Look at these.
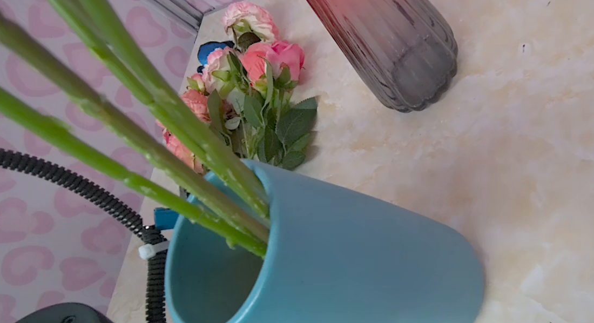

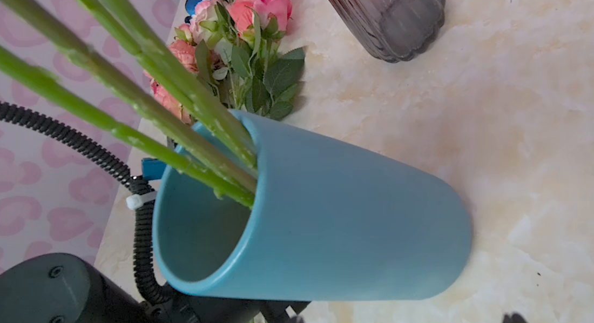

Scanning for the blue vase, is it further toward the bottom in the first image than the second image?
yes
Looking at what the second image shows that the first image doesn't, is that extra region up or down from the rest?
down
